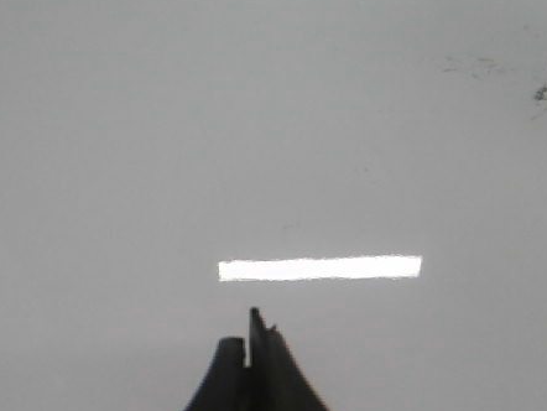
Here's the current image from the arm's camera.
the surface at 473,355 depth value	322 mm.
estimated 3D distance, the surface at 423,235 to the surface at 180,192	136 mm.
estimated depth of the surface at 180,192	338 mm.
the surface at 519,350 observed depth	322 mm.
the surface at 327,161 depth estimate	338 mm.
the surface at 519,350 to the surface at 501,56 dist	160 mm.
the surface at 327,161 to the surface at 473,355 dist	128 mm.
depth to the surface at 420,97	343 mm.
